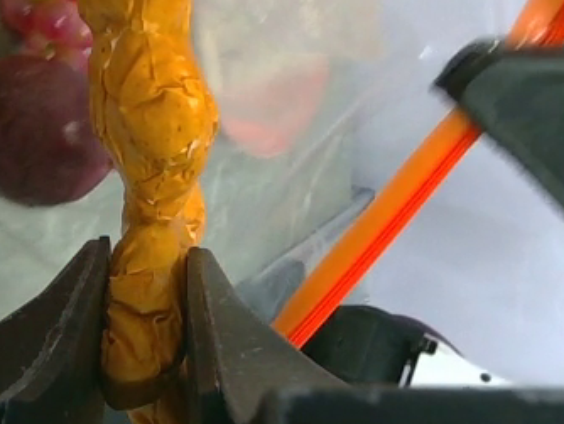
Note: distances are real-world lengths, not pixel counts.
the spot at pixel column 507, row 142 / the spot at pixel column 235, row 100 distance:
367 millimeters.
viewer distance to the spot at pixel column 460, row 212:
770 millimeters.
farther from viewpoint the spot at pixel column 507, row 142 vs the spot at pixel column 235, row 100:
The spot at pixel column 235, row 100.
nearer of the spot at pixel column 463, row 379 and the spot at pixel column 424, row 29:
The spot at pixel column 463, row 379.
distance from camera to the spot at pixel column 500, row 338:
796 millimeters.
viewer distance to the spot at pixel column 485, row 159:
736 millimeters.
Euclidean distance the spot at pixel column 460, row 212 to the spot at pixel column 485, row 159:
67 millimeters.
the spot at pixel column 500, row 338–the spot at pixel column 463, row 379 distance:
322 millimeters.
